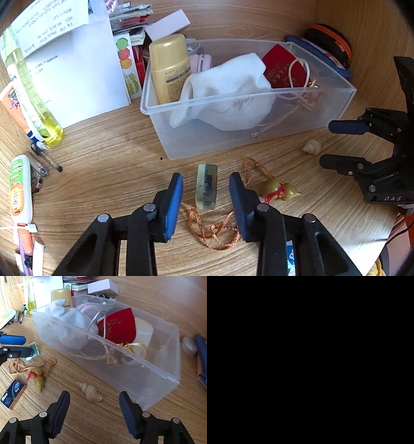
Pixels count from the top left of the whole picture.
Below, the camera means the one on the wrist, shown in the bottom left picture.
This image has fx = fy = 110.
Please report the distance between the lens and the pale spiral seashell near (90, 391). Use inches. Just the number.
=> 5.1
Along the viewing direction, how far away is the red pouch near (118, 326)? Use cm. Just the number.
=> 13.7
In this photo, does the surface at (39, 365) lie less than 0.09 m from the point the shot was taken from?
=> nope
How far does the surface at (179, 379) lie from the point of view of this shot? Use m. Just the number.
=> 0.079
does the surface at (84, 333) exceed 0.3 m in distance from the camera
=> nope
